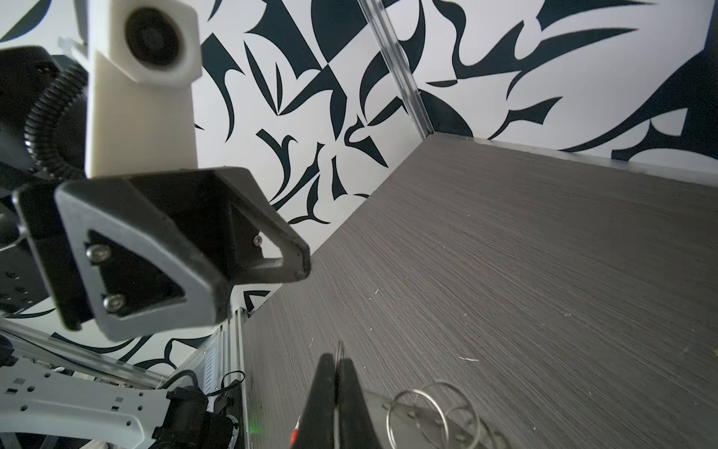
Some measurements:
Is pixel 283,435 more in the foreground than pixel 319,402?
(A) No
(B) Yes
A
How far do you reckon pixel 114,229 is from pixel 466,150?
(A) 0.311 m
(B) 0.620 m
B
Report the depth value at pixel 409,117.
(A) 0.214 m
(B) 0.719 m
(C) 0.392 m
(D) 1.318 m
B
